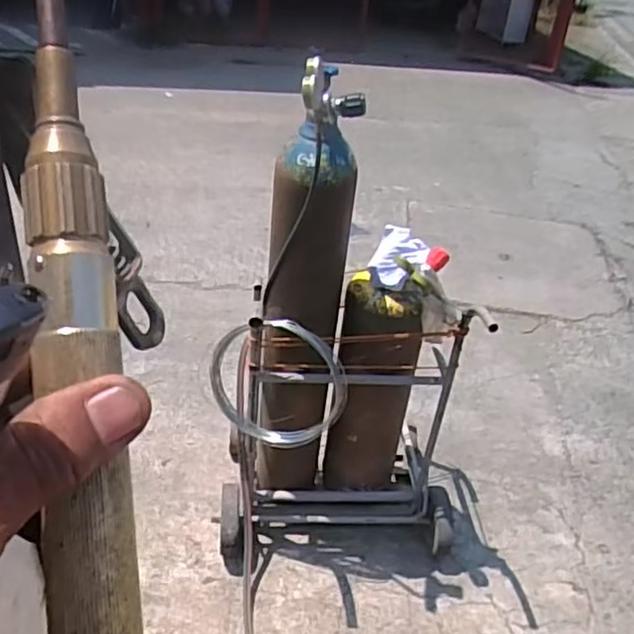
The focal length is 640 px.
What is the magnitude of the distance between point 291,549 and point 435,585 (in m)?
0.46

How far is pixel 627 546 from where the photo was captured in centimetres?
211.4

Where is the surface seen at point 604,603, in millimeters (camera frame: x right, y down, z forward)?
(882, 877, 1962)

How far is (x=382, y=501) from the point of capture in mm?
2038

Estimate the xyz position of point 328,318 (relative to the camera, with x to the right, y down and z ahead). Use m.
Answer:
(0.032, 0.004, 1.752)

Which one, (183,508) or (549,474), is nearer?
(183,508)

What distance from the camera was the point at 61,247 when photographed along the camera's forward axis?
0.671ft

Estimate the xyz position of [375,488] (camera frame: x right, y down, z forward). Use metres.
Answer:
(0.186, 0.543, 2.034)

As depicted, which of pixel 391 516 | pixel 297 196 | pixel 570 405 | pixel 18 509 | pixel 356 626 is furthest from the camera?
pixel 570 405

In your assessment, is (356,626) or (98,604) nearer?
(98,604)

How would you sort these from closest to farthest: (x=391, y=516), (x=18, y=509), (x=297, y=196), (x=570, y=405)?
(x=18, y=509), (x=297, y=196), (x=391, y=516), (x=570, y=405)

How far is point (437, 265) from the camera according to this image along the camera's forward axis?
165.4cm

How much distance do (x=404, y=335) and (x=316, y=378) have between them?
0.27 m

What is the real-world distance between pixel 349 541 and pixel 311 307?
0.84m

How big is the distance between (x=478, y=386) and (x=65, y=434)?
2.65m

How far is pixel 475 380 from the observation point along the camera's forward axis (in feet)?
8.94

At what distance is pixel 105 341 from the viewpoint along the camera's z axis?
199 mm

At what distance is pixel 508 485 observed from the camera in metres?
2.31

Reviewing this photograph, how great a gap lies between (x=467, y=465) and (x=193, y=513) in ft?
3.27

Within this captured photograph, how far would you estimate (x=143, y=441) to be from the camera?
2.27 metres

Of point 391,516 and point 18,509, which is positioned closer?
point 18,509

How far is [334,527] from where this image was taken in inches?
81.19

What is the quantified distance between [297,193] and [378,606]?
4.071ft
